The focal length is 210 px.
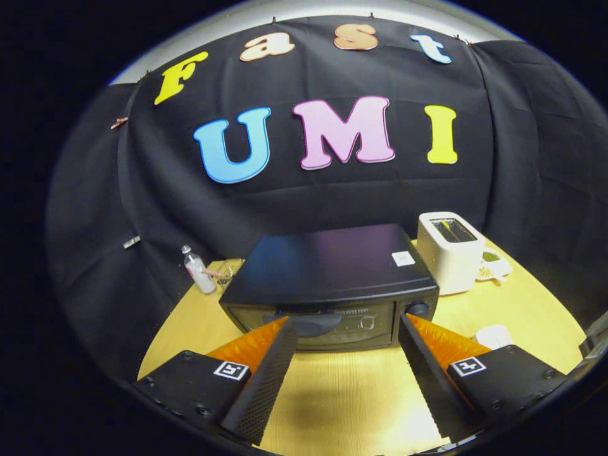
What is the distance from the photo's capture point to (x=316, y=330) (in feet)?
0.768

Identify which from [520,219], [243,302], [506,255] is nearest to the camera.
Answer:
[243,302]

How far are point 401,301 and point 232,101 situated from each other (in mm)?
907

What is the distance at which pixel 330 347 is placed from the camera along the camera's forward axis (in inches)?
11.89

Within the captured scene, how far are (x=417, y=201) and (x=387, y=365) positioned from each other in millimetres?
733

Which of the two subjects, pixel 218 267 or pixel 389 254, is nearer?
pixel 389 254

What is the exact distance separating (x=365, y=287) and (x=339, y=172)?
597 millimetres

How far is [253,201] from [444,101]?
0.963 m

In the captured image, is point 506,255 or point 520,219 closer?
point 506,255

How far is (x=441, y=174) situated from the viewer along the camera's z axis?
0.716 meters

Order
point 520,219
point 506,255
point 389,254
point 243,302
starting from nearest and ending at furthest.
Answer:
point 243,302
point 389,254
point 506,255
point 520,219

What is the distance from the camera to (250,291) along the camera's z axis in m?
0.294

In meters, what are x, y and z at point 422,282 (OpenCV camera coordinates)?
(0.150, 0.081, 0.226)

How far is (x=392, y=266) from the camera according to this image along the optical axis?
276 millimetres

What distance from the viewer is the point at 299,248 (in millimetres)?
392

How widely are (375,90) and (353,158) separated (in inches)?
13.87

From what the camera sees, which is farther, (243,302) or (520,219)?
(520,219)

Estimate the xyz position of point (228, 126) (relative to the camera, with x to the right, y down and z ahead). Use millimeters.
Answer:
(-316, -445, 682)

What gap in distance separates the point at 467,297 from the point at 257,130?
894 millimetres

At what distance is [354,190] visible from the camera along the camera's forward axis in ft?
2.510

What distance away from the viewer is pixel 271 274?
325mm

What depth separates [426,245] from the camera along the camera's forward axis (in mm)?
440

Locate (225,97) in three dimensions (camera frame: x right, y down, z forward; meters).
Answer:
(-0.351, -0.594, 0.631)
